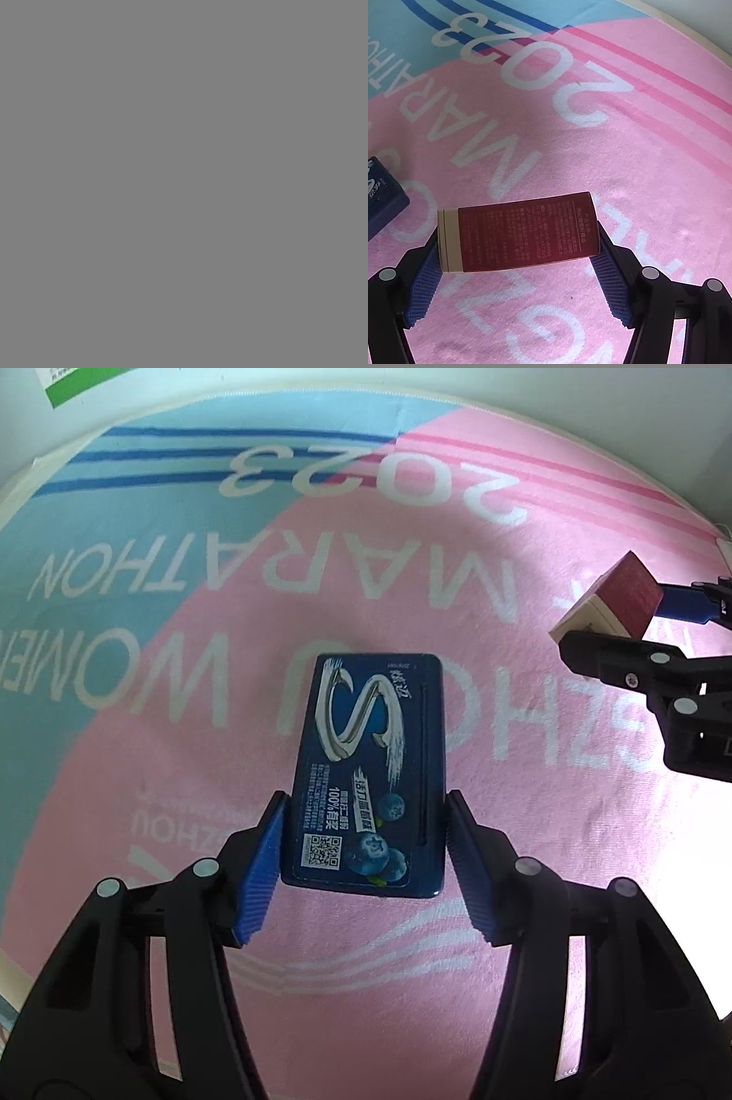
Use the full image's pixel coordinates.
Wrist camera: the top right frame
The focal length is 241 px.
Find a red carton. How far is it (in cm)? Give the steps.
Location: (520, 236)
Endpoints: (514, 202), (522, 268)
Apparent span = √((522 − 514)² + (268 − 202)²) = 66 px
Real span ≈ 2.8 cm
Distance = focal length × real span / apparent span = 241 × 2.8 / 66 = 10.2 cm
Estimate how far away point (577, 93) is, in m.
0.191
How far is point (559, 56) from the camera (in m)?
0.210
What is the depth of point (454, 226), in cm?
9.8
